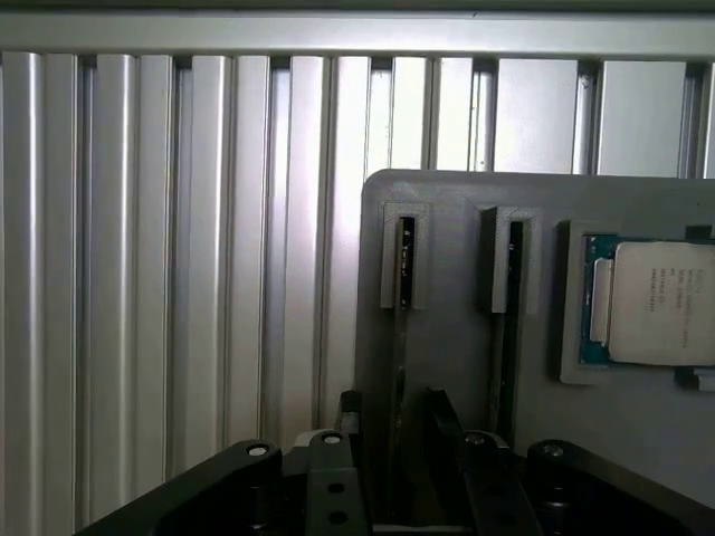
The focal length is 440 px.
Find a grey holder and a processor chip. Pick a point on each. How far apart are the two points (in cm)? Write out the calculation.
Grey holder: at (448, 367), depth ≈ 16.7 cm
Processor chip: at (658, 302), depth ≈ 14.9 cm
Difference across the image ≈ 7.3 cm
Depth difference = 16.7 − 14.9 = 1.8 cm
Total distance = √(difference across the image² + depth difference²) = √(7.3² + 1.8²) = 7.5 cm
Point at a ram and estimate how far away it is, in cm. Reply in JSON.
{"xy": [404, 262], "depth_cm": 14.5}
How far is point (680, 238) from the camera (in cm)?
15.9
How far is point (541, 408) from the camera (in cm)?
16.6
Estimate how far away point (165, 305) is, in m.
0.180
